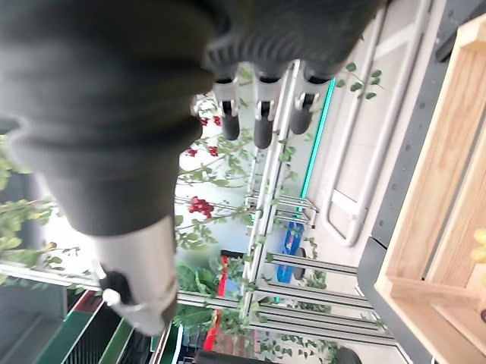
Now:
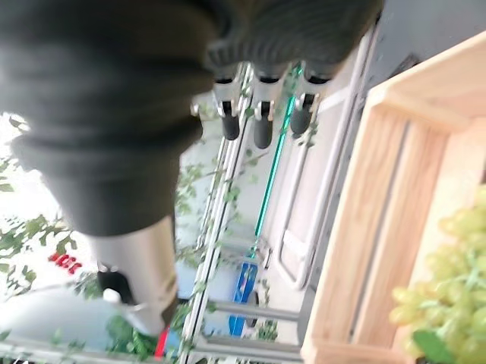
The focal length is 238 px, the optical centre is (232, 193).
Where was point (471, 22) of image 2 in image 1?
out of view
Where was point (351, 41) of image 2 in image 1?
on the gripper
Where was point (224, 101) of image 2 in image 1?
on the gripper
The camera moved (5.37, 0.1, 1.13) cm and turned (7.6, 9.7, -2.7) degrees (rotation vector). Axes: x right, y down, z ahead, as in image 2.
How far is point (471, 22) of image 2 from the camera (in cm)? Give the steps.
In image 1: out of view, so can't triangulate
Depth by eye ≈ 32.3 cm
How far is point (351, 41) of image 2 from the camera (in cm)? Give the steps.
In image 1: it moves with the camera, so can't triangulate
Depth by eye ≈ 7.5 cm
